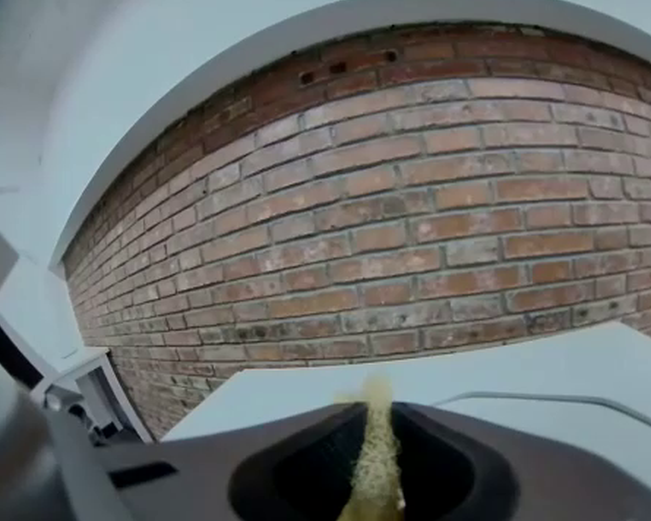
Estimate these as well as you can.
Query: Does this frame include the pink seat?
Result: nope
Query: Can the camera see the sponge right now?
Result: yep
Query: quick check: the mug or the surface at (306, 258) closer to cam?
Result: There isn't a mug in this view.
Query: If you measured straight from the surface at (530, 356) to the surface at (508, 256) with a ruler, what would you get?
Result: roughly 0.211 m
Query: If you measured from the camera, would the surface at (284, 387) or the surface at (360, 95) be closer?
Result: the surface at (284, 387)
